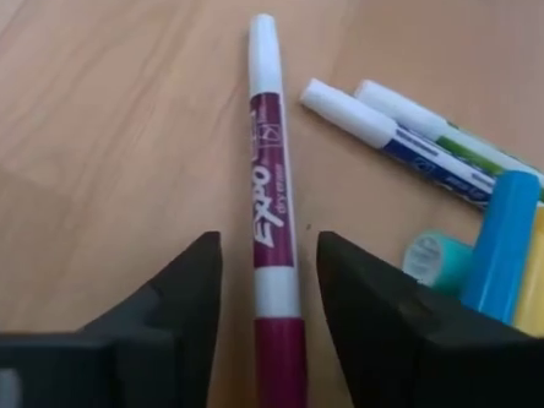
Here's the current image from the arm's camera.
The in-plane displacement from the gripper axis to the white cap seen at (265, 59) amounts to 2 millimeters right and 50 millimeters up.
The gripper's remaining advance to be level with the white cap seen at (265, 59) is 29 millimeters.
